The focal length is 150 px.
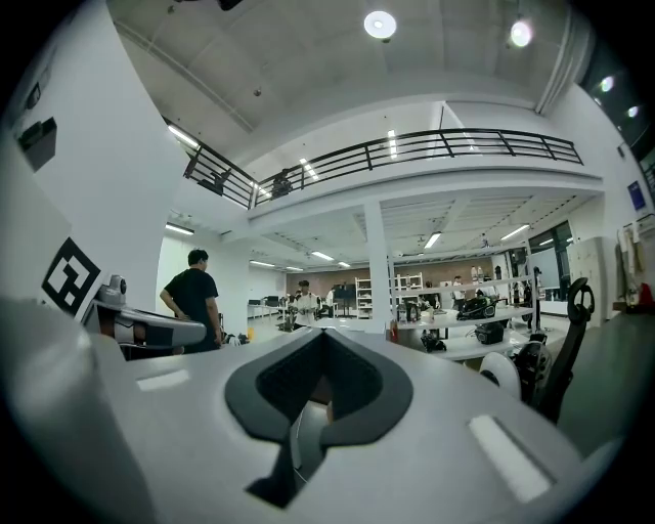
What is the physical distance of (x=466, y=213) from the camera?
2440mm

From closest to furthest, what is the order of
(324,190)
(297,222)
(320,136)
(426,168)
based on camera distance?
(426,168) → (324,190) → (297,222) → (320,136)

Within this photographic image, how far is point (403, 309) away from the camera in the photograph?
5.561 feet

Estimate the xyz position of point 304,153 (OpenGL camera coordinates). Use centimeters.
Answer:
(-76.8, 375.3, -491.1)

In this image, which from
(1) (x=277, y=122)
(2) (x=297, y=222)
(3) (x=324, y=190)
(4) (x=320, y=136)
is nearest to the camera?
(3) (x=324, y=190)

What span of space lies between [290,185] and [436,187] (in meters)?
2.531

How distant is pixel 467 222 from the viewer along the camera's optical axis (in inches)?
110.39

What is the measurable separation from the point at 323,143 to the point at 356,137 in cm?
110.4

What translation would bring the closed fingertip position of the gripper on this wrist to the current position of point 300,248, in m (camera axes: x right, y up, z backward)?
(-0.758, 0.339, -4.474)

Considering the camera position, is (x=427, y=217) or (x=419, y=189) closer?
(x=419, y=189)

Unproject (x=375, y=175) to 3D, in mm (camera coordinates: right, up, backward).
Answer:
(646, 1083, -1851)

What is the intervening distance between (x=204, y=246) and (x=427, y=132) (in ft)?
16.479

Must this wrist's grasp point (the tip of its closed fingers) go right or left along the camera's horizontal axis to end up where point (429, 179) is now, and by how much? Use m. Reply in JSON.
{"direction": "right", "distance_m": 1.326}

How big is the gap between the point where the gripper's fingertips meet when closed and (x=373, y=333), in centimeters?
67.4

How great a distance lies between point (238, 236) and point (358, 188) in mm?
2741

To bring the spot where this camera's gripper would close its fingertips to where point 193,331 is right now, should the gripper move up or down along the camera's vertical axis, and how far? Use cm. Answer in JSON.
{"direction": "down", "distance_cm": 3.3}

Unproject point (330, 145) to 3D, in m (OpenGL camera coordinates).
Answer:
(0.139, 3.777, -4.566)

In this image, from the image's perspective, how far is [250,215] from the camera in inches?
111.20

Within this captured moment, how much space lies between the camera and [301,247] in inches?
182.19

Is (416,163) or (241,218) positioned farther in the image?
(241,218)

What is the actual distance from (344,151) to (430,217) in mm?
2132

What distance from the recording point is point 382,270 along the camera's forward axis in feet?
5.682

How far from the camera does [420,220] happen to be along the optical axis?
2.942 metres

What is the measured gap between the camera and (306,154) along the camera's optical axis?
16.217 feet

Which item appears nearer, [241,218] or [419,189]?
[419,189]

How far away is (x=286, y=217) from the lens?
2482 mm

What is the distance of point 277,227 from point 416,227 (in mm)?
3017
